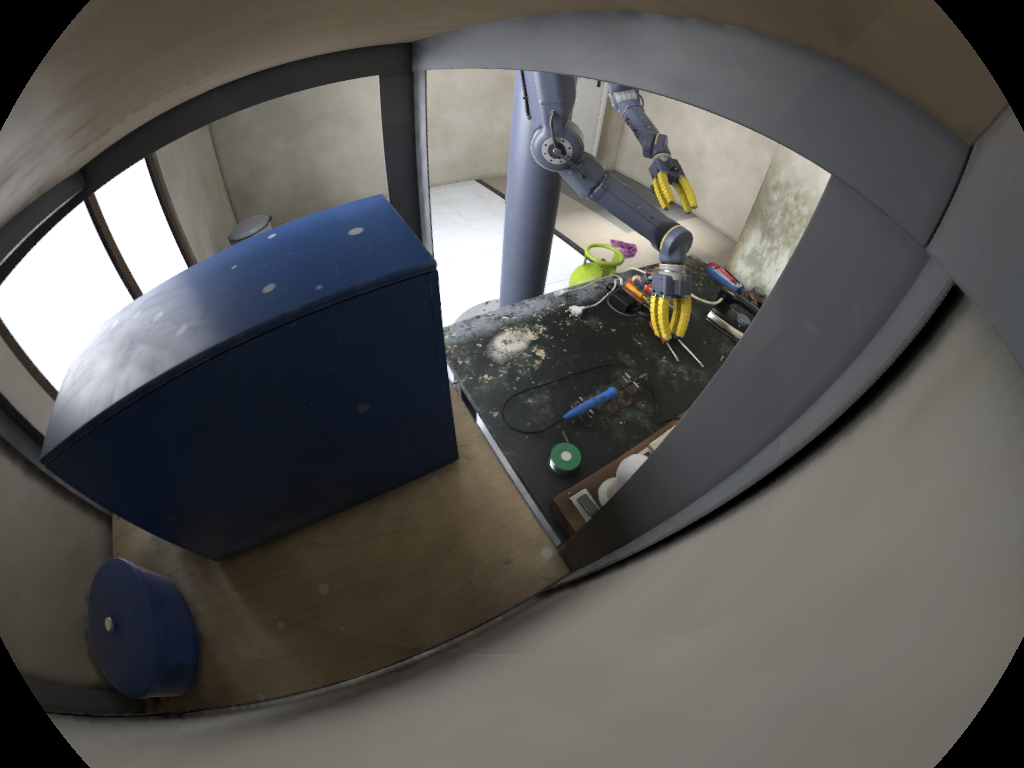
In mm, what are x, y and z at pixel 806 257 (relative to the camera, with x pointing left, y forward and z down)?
(-87, 70, -37)

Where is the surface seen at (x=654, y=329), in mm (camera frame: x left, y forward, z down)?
(-355, 800, -136)

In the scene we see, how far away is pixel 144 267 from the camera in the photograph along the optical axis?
623 mm

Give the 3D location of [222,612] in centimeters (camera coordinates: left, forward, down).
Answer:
(38.4, 26.7, 30.3)

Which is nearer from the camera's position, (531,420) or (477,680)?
(477,680)

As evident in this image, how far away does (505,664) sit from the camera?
88 mm

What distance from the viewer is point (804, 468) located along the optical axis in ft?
0.20

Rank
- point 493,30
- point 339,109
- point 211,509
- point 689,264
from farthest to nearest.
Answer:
point 339,109 → point 689,264 → point 211,509 → point 493,30

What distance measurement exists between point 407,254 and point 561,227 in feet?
6.94

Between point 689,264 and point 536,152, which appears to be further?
point 689,264

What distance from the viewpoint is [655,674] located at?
0.03 metres

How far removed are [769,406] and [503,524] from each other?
14.11 inches

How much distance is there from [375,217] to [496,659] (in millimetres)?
314

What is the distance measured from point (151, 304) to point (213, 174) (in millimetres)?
2216

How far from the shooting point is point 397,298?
8.64 inches

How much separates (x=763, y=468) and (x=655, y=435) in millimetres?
566

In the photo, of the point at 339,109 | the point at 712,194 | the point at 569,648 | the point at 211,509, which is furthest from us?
the point at 712,194

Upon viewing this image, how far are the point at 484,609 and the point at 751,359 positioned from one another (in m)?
0.37

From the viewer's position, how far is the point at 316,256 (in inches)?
8.53

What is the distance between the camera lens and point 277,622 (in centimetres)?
28.2

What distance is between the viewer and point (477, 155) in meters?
2.41

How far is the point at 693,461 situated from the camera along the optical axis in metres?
0.15

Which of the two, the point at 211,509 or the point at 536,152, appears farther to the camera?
the point at 536,152
